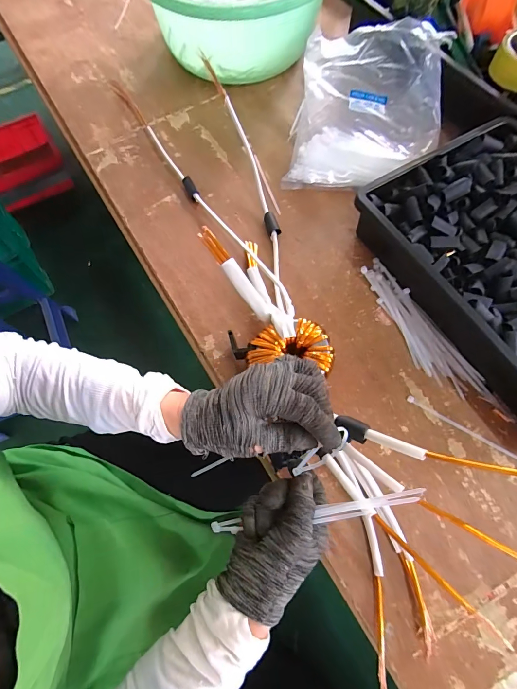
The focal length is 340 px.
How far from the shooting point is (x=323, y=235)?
0.494 meters

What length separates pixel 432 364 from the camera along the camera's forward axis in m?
0.415

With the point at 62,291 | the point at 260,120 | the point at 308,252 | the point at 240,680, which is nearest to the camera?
the point at 240,680

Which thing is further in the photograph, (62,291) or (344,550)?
(62,291)

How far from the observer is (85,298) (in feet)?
4.502

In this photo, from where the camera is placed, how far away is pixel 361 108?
1.755 feet

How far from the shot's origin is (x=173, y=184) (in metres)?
0.532

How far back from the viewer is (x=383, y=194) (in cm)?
45.2

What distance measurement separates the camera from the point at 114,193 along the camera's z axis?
1.706 ft

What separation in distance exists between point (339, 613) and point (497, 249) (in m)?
0.993

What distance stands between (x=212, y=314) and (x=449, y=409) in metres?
0.300

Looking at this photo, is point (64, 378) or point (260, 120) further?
point (260, 120)

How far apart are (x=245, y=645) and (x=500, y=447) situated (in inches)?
12.83

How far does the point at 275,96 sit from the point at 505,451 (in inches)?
24.30

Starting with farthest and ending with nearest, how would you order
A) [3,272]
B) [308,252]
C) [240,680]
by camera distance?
[3,272] → [308,252] → [240,680]

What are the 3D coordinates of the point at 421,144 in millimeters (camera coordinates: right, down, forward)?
(222, -269, 520)

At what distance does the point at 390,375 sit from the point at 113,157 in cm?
51.4

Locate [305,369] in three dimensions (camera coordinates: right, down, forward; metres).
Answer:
(0.040, 0.024, 0.300)

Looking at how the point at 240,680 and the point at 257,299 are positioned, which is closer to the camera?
the point at 240,680

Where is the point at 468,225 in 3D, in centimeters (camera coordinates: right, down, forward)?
(24.9, -13.7, 44.4)

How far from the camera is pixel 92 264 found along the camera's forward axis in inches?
53.59

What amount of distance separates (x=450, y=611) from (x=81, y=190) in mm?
1660

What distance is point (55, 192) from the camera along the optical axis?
4.647 feet
